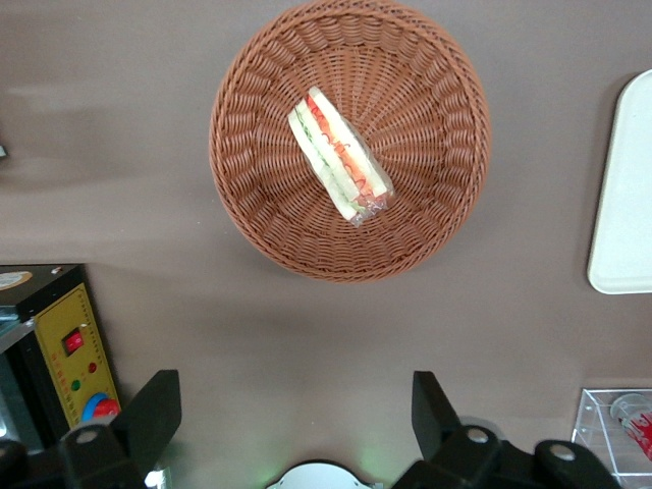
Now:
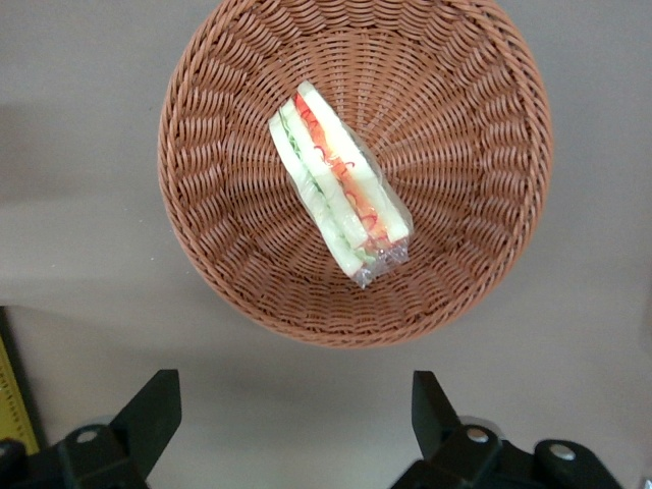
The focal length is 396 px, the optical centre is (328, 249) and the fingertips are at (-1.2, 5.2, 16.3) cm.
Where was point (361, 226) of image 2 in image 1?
[355, 186]
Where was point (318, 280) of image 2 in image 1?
[325, 235]
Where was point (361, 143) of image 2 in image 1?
[354, 130]
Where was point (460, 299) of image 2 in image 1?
[430, 243]
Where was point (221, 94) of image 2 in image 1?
[253, 96]
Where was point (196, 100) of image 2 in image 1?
[236, 102]
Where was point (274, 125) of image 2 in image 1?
[292, 119]
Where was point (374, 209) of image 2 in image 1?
[363, 175]
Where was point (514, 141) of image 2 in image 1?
[465, 126]
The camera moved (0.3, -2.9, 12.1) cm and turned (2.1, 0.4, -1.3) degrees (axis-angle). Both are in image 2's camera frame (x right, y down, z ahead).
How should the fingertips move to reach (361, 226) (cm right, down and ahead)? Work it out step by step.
Match in image 1: (355, 186)
Lens distortion: small
Corrected for the turn = (355, 186) rotated by (-2.1, -0.4, 1.3) degrees = (353, 201)
Parallax in y = 201 - 226 = -25 px
Pixels from centre = 201 - 249 = -48 px
Depth = (focal length * move down - pixels from centre * move ahead) / parallax = (396 * (-2.9) - (-48) * 12.1) / (-25) = (-1148.4 - (-580.8)) / (-25) = -567.6 / (-25) = 22.7 cm
Right of the camera = (x - centre x) * depth / focal length = (361 - 328) * 22.7 / 396 = 1.9 cm
Down from the camera = (y - centre y) * depth / focal length = (226 - 249) * 22.7 / 396 = -1.3 cm
From the fingertips = (right, down, depth) - fingertips = (1.9, -1.3, 22.7) - (-1.2, 5.2, 16.3) = (3.1, -6.5, 6.4) cm
If I closed now, would that point be between the fingertips? no
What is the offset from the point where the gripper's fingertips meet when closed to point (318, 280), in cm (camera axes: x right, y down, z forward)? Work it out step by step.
Match in image 1: (325, 235)
Lens distortion: small
Corrected for the turn = (325, 235) rotated by (-2.1, -0.4, 1.3) degrees = (322, 249)
Parallax in y = 249 - 280 = -31 px
Pixels from centre = 249 - 249 = 0 px
Depth = (focal length * move down - pixels from centre * move ahead) / parallax = (396 * (-2.9) - 0 * 12.1) / (-31) = (-1148.4 - 0) / (-31) = -1148.4 / (-31) = 37.0 cm
Right of the camera = (x - centre x) * depth / focal length = (318 - 328) * 37.0 / 396 = -0.9 cm
Down from the camera = (y - centre y) * depth / focal length = (280 - 249) * 37.0 / 396 = 2.9 cm
From the fingertips = (right, down, depth) - fingertips = (-0.9, 2.9, 37.0) - (-1.2, 5.2, 16.3) = (0.3, -2.3, 20.7) cm
If I closed now, would that point be between the fingertips? no
